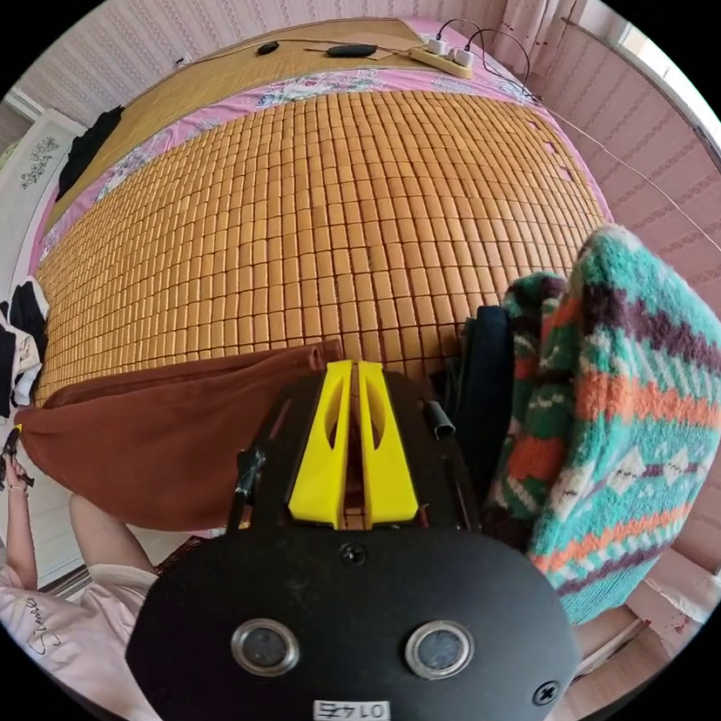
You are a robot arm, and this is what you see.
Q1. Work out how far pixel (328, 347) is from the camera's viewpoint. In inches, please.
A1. 11.0

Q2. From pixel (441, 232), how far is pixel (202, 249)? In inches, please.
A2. 14.1

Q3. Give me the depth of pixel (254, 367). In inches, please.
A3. 11.1

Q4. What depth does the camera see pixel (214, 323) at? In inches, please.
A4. 11.8

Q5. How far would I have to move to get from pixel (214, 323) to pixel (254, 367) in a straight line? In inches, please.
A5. 3.8

